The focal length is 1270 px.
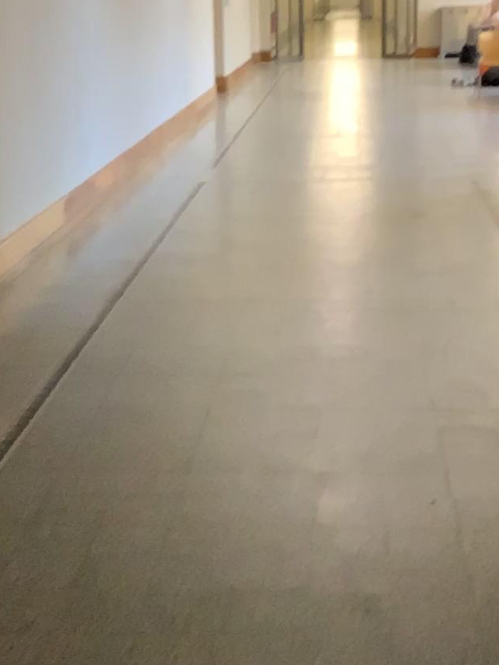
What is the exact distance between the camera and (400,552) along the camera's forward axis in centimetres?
342

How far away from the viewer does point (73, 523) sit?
3.64 m

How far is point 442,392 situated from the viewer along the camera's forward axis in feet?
15.0

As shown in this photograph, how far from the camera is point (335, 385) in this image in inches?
183

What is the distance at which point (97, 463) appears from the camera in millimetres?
4059

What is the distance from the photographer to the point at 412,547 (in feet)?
11.3
